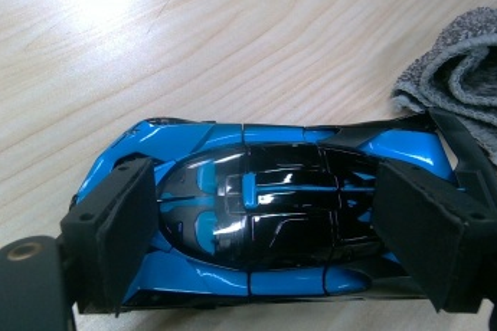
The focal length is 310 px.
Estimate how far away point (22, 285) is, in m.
0.053
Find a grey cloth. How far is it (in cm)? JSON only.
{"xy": [473, 78], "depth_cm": 13.7}
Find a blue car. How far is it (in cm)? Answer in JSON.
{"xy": [265, 238], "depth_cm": 8.5}
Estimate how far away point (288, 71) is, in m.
0.169
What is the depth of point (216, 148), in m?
0.101
